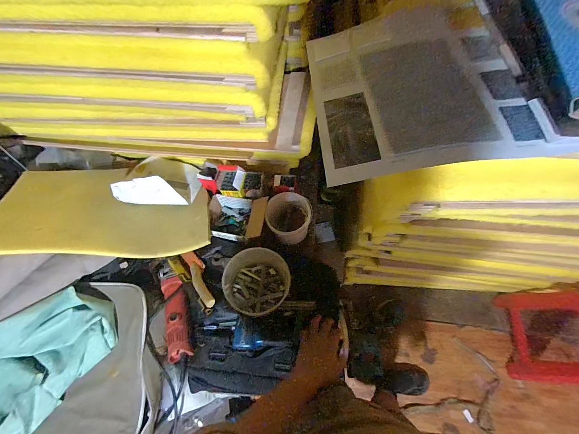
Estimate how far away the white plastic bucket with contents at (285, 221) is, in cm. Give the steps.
Edges: (288, 191), (288, 245)
Physical size ≈ 14.9 cm
Apparent size = 245 - 191 = 54 px
Focal length ≈ 270 px
Distance from the camera = focal length × physical size / apparent size = 270 × 14.9 / 54 = 74.5 cm
